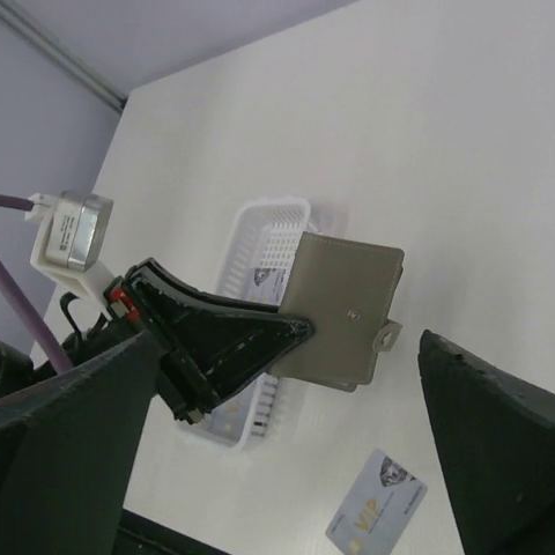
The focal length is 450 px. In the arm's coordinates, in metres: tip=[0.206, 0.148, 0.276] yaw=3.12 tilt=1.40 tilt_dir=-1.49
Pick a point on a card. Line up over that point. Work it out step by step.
Card: at (383, 500)
Going straight down, the gripper lands at: (472, 448)
Error right in the image ≈ -0.077 m
Error up in the image ≈ -0.034 m
Image right, in the arm's axes = (cos(yaw), sin(yaw)) = (cos(3.12), sin(3.12)) = (-1.000, 0.022)
Image up, in the arm's axes = (-sin(yaw), cos(yaw)) = (-0.022, -1.000)
Move = error right × image right + error up × image up = -0.077 × (-1.000, 0.022) + (-0.034) × (-0.022, -1.000) = (0.078, 0.032) m
Goal = tip + move = (0.206, 0.148) + (0.078, 0.032) = (0.284, 0.180) m
Distance to move = √(0.078² + 0.032²) = 0.084 m
Lined up to begin with (within 0.02 m)? 0.084 ≥ 0.02, so no
